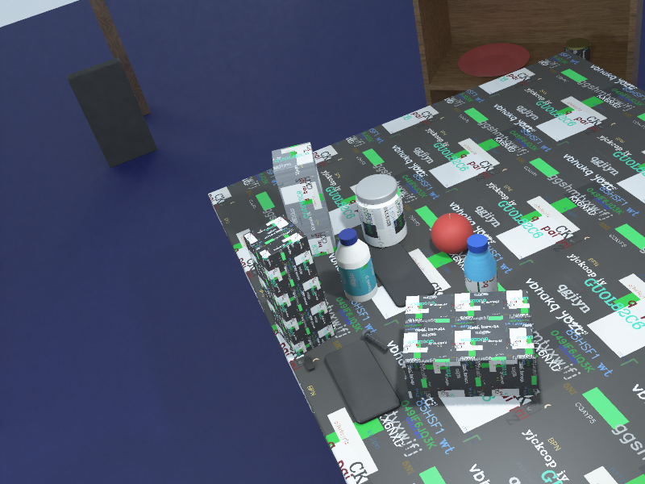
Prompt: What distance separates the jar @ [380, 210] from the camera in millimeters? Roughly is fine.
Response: 1280 millimeters

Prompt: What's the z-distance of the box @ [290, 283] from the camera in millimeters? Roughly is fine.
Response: 1091 millimeters

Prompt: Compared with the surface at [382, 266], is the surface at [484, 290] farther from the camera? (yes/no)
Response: No

